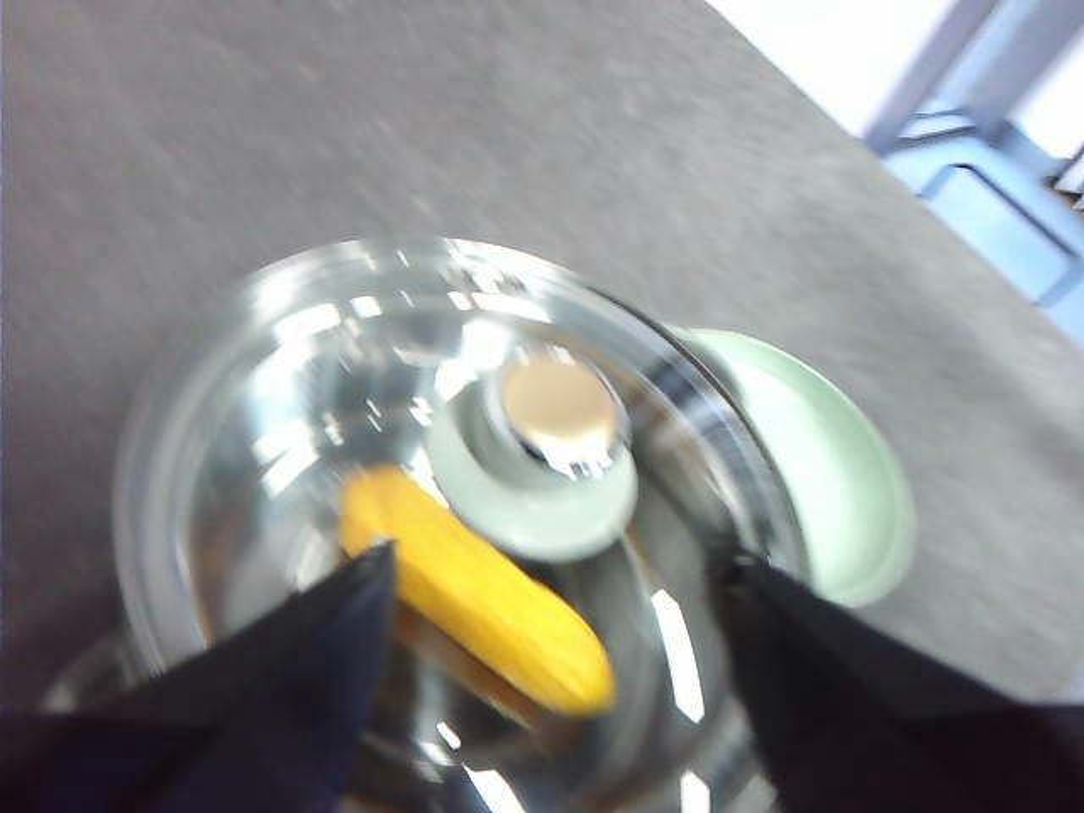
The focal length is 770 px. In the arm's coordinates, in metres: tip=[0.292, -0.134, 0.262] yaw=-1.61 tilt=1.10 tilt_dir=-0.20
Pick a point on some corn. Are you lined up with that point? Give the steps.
Corn: pixel (483, 593)
Where the gripper would land if lowered vertically: below the image
Gap right in the image ≈ 0.006 m
Gap up in the image ≈ 0.040 m
Image right, in the arm's axes = (cos(yaw), sin(yaw)) = (cos(-1.61), sin(-1.61)) = (-0.039, -0.999)
Image up, in the arm's axes = (-sin(yaw), cos(yaw)) = (0.999, -0.039)
Move = gap right * image right + gap up * image up = 0.006 * (-0.039, -0.999) + 0.040 * (0.999, -0.039) = (0.040, -0.008) m
Target = tip + move = (0.292, -0.134) + (0.040, -0.008) = (0.332, -0.142) m
Distance to move = sqrt(0.040^2 + (-0.008)^2) = 0.041 m
Lined up (within 0.02 m)? 0.041 >= 0.02, so no
